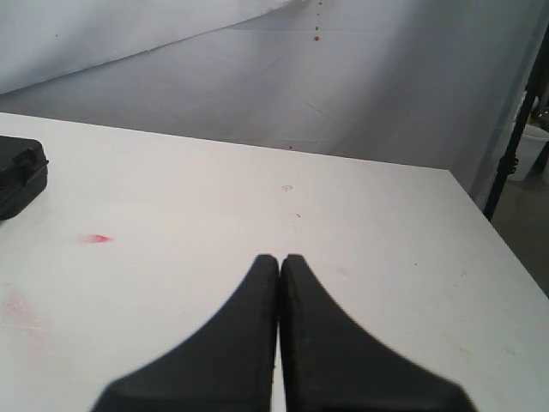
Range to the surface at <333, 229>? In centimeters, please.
About 51.6 cm
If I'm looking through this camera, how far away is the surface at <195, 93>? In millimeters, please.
About 954 mm
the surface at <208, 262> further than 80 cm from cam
No
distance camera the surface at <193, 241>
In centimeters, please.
About 46.0 cm
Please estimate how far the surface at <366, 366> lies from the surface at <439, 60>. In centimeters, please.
About 98.3 cm
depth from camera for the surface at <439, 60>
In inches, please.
About 36.6 in
